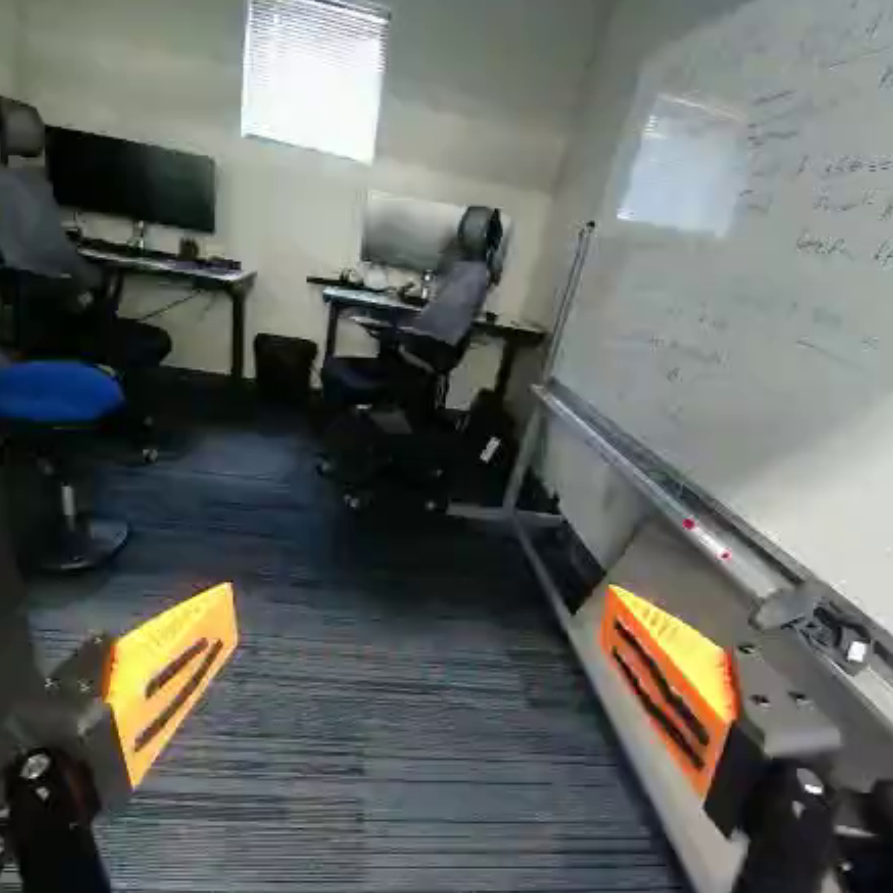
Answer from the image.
Question: Would it be correct to say the monitor sits farther from the lens than the headrest?
Answer: yes

Question: When carrying the monitor past obstacles, does the arm need less clearance than with the headrest?
Answer: no

